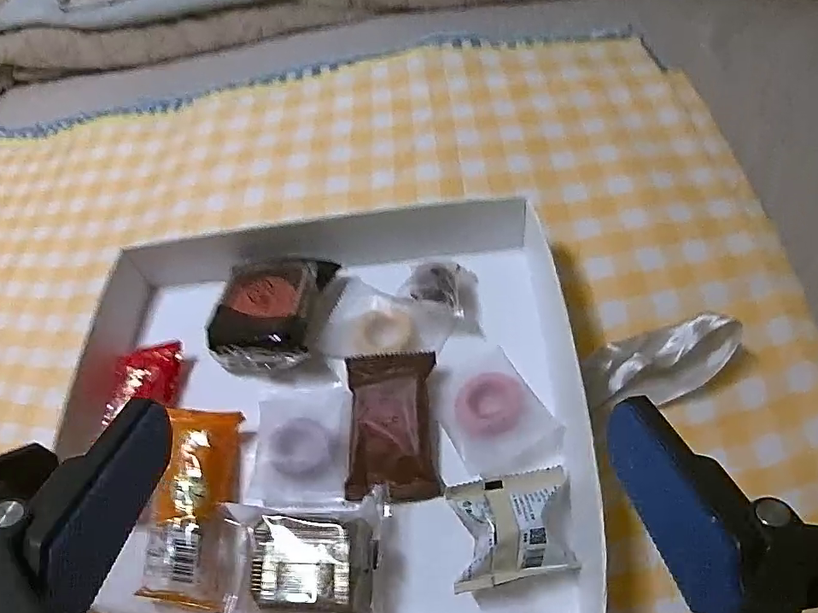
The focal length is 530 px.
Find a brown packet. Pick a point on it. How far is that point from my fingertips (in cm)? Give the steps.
Where the fingertips would meet: pixel (389, 394), depth ≈ 12.9 cm
Brown packet: pixel (388, 426), depth ≈ 27.8 cm
Ahead = object depth - fingertip depth = 27.8 - 12.9 = 14.9 cm
Right of the fingertips ≈ 0.1 cm
Down from the fingertips ≈ 6.0 cm
Total distance = √(ahead² + right² + down²) = √(14.9² + 0.1² + 6.0²) = 16.1 cm
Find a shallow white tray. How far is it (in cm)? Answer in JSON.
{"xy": [547, 278], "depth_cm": 29.8}
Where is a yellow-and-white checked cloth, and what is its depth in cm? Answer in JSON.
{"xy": [312, 148], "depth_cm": 46.1}
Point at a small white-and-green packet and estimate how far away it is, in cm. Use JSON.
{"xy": [517, 528], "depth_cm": 21.1}
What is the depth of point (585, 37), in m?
0.505
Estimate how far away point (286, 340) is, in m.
0.302
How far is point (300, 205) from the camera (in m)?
0.419
